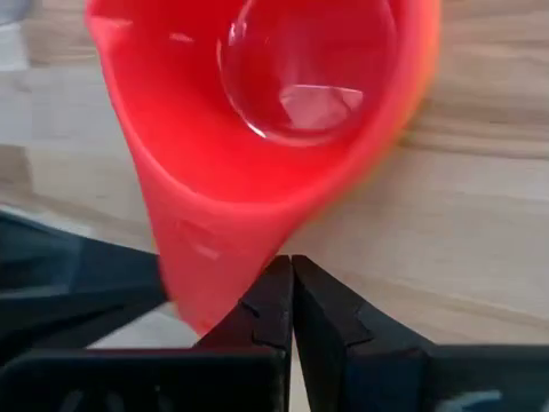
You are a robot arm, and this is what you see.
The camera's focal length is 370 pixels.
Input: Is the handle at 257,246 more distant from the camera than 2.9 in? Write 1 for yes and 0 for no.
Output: 1
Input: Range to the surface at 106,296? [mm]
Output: 122 mm.
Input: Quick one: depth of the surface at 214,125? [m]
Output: 0.126 m.
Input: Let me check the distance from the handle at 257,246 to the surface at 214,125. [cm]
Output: 5.1 cm.
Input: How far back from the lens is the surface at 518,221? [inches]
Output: 4.6 in.
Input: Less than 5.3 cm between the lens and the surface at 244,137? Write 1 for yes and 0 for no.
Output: 0
